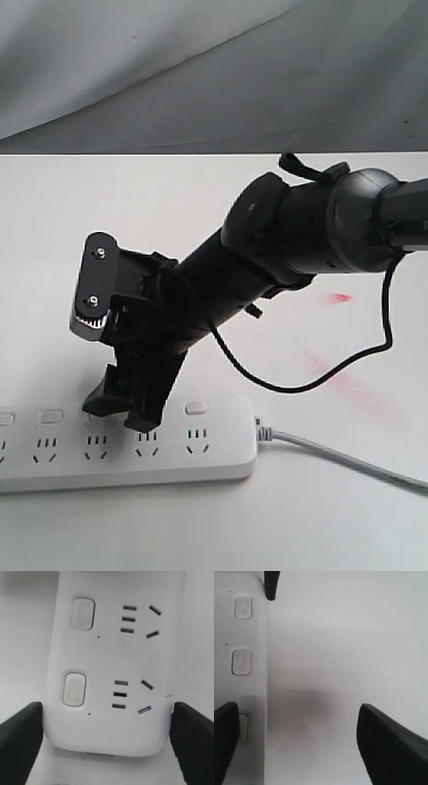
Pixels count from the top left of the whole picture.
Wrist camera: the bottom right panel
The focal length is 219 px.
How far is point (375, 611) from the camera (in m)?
0.190
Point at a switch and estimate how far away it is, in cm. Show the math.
Pixel: (244, 727)
Endpoints: (243, 744), (244, 713)
Size in pixels = sqrt((244 - 243)^2 + (744 - 713)^2) = 31 px
True size ≈ 1.6 cm
Depth = focal length * true size / size in pixels = 219 * 1.6 / 31 = 11.3 cm
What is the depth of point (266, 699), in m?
0.131
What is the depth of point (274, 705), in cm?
15.7
